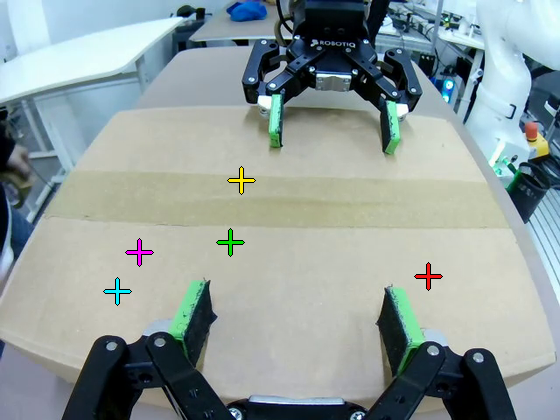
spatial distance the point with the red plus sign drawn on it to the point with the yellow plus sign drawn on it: 13 centimeters
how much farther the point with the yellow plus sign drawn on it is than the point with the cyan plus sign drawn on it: 6 centimeters
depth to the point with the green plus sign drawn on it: 18 centimeters
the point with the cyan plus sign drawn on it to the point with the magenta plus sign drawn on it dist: 3 centimeters
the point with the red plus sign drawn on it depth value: 16 centimeters
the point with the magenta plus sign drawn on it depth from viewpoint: 17 centimeters
